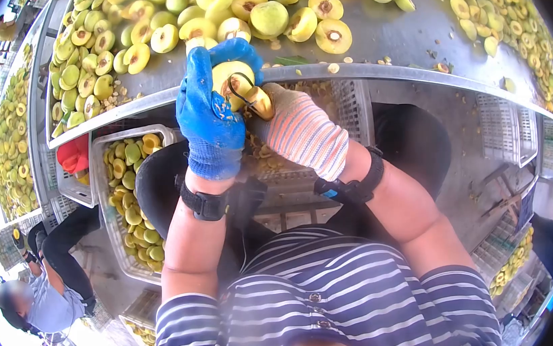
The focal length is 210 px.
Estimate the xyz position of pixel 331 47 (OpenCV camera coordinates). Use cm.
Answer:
(8.6, -19.1, 26.8)

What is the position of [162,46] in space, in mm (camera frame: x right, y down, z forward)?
(-198, -222, 272)

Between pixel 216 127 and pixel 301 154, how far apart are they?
0.299 ft

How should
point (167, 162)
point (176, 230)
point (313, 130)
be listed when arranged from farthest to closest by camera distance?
point (167, 162) > point (176, 230) > point (313, 130)

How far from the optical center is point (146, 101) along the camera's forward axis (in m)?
0.273

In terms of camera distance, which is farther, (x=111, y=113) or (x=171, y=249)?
(x=111, y=113)

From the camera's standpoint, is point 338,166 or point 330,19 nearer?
point 338,166

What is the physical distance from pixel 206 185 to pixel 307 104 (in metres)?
0.144

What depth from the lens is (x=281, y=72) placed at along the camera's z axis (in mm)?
259

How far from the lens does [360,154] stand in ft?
0.716

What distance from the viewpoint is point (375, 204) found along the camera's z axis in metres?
0.237

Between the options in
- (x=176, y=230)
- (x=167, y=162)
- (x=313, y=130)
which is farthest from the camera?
(x=167, y=162)

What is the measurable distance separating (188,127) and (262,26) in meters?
0.200

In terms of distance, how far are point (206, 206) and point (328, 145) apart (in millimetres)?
150

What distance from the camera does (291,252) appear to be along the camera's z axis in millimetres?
309

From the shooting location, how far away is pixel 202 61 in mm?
162

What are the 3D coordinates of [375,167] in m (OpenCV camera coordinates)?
(0.112, -0.007, 0.216)

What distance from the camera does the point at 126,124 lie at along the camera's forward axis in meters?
0.667

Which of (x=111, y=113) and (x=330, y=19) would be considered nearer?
(x=330, y=19)

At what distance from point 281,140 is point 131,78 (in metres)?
0.358

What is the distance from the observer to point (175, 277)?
9.11 inches

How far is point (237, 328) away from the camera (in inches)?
6.56

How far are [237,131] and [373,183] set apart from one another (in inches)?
6.45
